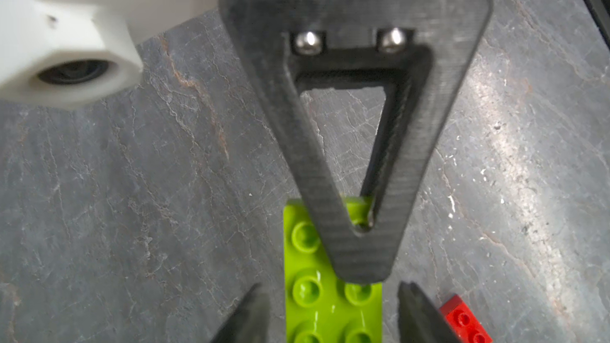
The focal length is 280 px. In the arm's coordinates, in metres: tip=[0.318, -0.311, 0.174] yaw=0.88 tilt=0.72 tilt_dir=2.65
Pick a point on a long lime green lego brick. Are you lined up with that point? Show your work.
Long lime green lego brick: at (334, 312)
Where the gripper would land if lowered straight down: (333, 292)
Error right in the picture ≈ 0.002 m
Error up in the picture ≈ -0.004 m
Picture right, in the arm's axes = (cos(yaw), sin(yaw)) = (cos(0.88), sin(0.88)) = (0.637, 0.771)
Picture up, in the arm's axes = (-sin(yaw), cos(yaw)) = (-0.771, 0.637)
Move = error right × picture right + error up × picture up = 0.002 × (0.637, 0.771) + (-0.004) × (-0.771, 0.637) = (0.004, -0.001) m
Target = tip + move = (0.318, -0.311) + (0.004, -0.001) = (0.322, -0.312) m
Length of the move = √(0.004² + (-0.001)²) = 0.004 m
Lined up (within 0.02 m)? 0.004 < 0.02, so yes
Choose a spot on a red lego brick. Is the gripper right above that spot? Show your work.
Red lego brick: at (455, 311)
Where the gripper would land if lowered straight down: (333, 292)
Error right in the picture ≈ 0.071 m
Error up in the picture ≈ -0.048 m
Picture right, in the arm's axes = (cos(yaw), sin(yaw)) = (cos(0.88), sin(0.88)) = (0.637, 0.771)
Picture up, in the arm's axes = (-sin(yaw), cos(yaw)) = (-0.771, 0.637)
Move = error right × picture right + error up × picture up = 0.071 × (0.637, 0.771) + (-0.048) × (-0.771, 0.637) = (0.082, 0.024) m
Target = tip + move = (0.318, -0.311) + (0.082, 0.024) = (0.400, -0.287) m
Length of the move = √(0.082² + 0.024²) = 0.085 m
Lined up (within 0.02 m)? 0.085 ≥ 0.02, so no
